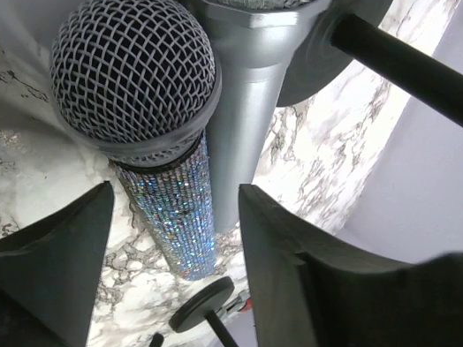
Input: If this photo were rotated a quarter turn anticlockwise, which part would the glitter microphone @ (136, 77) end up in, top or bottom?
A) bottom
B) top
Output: A
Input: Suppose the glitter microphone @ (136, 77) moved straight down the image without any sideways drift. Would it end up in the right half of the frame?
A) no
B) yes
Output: A
